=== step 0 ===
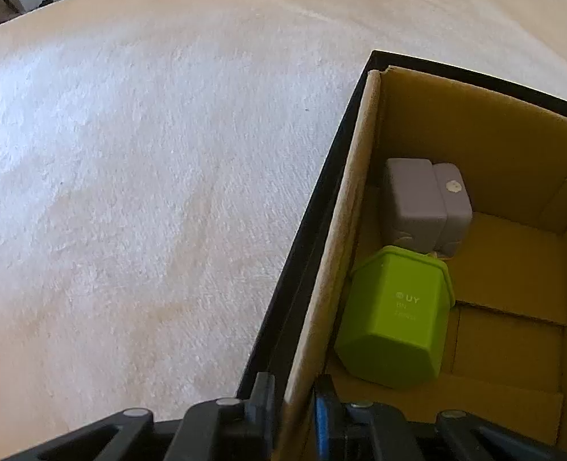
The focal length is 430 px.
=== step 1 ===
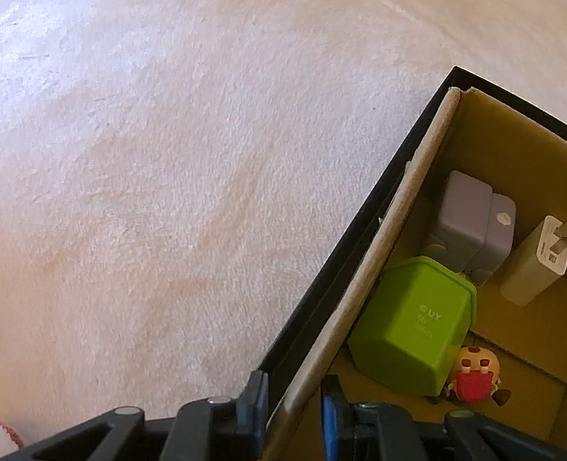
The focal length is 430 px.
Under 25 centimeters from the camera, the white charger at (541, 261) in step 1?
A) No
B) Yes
B) Yes
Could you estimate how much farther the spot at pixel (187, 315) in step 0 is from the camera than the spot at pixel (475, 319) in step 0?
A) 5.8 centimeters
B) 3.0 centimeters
B) 3.0 centimeters
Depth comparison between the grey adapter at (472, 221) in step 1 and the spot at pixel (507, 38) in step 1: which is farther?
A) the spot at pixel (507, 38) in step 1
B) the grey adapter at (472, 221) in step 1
A) the spot at pixel (507, 38) in step 1
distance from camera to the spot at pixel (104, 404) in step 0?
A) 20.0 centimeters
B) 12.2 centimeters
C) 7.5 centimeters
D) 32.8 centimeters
A) 20.0 centimeters
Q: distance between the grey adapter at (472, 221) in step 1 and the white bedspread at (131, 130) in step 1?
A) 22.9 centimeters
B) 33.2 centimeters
A) 22.9 centimeters
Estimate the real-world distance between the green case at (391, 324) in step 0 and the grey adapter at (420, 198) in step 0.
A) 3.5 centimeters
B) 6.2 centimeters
B) 6.2 centimeters
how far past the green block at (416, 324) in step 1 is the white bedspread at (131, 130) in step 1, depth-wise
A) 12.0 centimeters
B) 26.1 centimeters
A) 12.0 centimeters
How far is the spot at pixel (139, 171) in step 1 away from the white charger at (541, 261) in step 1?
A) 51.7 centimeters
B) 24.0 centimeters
B) 24.0 centimeters
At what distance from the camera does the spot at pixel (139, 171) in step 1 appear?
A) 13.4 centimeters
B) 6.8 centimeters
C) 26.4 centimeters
C) 26.4 centimeters
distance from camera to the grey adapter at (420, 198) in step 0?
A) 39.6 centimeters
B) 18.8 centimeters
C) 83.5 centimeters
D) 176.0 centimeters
B) 18.8 centimeters
